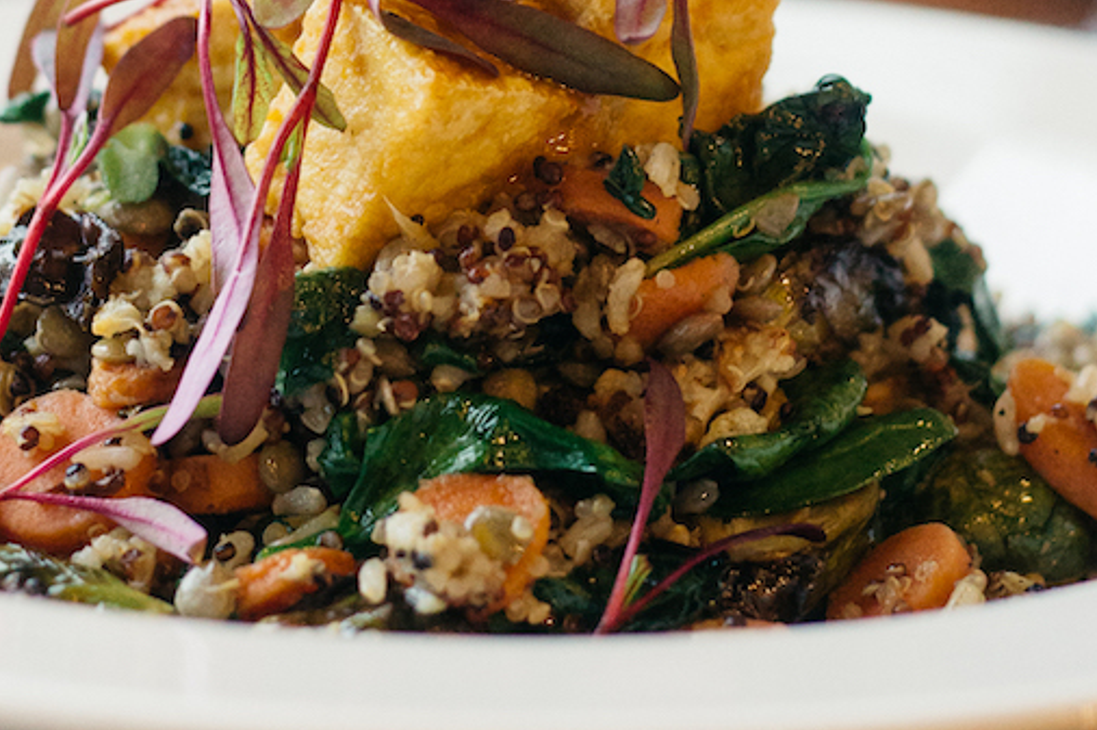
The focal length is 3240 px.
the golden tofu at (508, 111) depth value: 39.5 cm
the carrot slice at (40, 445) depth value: 40.3 cm
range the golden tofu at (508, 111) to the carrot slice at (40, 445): 7.2 cm
